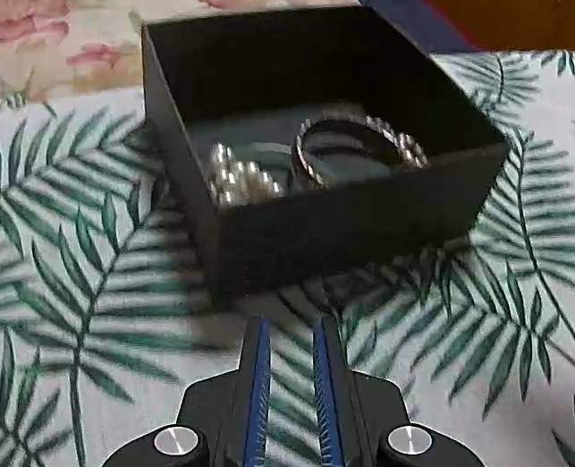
Question: What distance is there between the surface at (479,197) and the surface at (161,56)? (Unit: millimetres)
Answer: 164

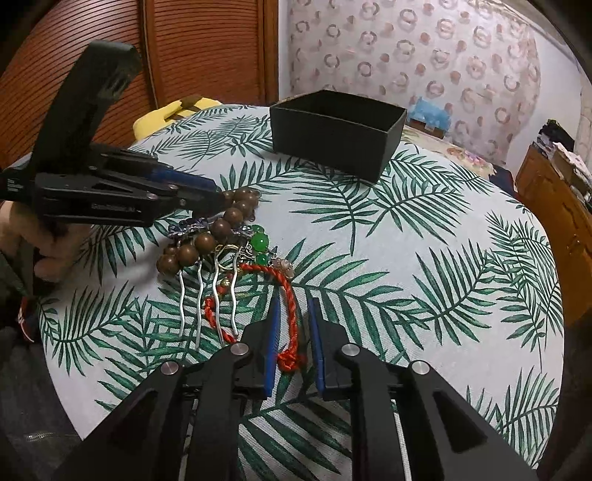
Question: What distance is there between the surface at (397,329) and the surface at (208,295)? (Unit: millimetres)
Answer: 119

